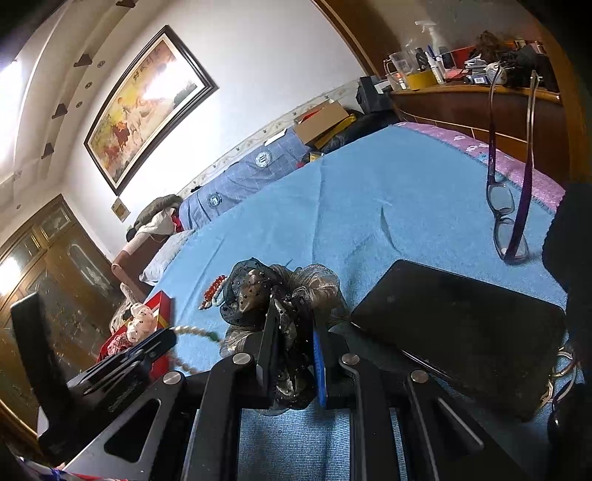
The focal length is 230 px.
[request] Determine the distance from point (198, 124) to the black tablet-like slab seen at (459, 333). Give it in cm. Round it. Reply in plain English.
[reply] The direct distance between point (198, 124) and the black tablet-like slab seen at (459, 333) works out to 228 cm.
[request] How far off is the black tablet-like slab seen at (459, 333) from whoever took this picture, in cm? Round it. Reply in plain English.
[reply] Relative to the camera, the black tablet-like slab seen at (459, 333) sits at a depth of 11 cm.
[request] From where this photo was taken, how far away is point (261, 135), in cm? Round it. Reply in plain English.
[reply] The picture puts point (261, 135) at a depth of 175 cm.
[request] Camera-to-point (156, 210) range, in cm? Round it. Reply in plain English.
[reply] The picture puts point (156, 210) at a depth of 197 cm.
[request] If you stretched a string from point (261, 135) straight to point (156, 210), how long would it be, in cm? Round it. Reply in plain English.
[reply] The distance from point (261, 135) to point (156, 210) is 126 cm.
